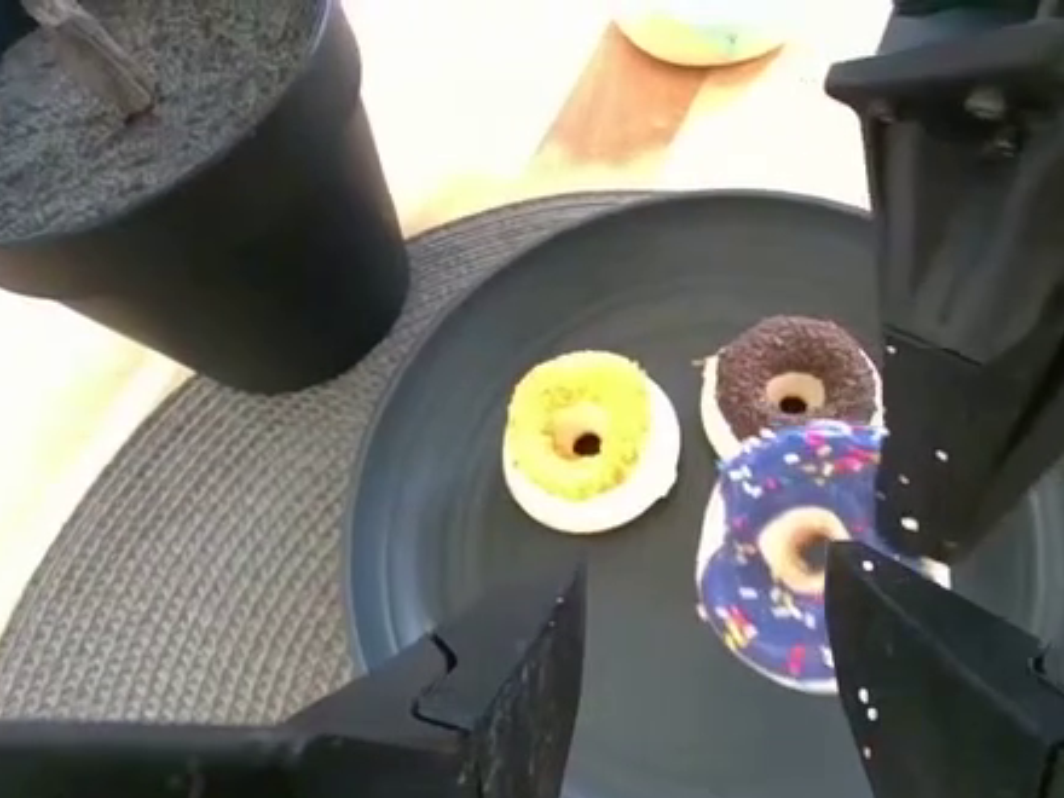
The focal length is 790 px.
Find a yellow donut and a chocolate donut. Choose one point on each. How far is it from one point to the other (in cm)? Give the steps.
Yellow donut: pixel (593, 434), depth ≈ 21.9 cm
Chocolate donut: pixel (796, 376), depth ≈ 21.7 cm
Gap across the image ≈ 5.9 cm
Depth gap = 21.9 - 21.7 = 0.2 cm
Distance = sqrt(gap across the image^2 + depth gap^2) = sqrt(5.9^2 + 0.2^2) = 5.9 cm
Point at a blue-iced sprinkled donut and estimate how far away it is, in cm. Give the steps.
Location: (791, 504)
Opposite edges: (761, 670), (823, 421)
Size in the image = sqrt((823 - 761)^2 + (670 - 421)^2) = 257 px
Real size ≈ 4.8 cm
Distance = focal length * real size / size in the image = 790 * 4.8 / 257 = 14.8 cm
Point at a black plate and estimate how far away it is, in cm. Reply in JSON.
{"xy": [716, 782], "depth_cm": 18.6}
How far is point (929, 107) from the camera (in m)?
0.116
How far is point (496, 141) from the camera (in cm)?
29.6
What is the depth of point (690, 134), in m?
0.288
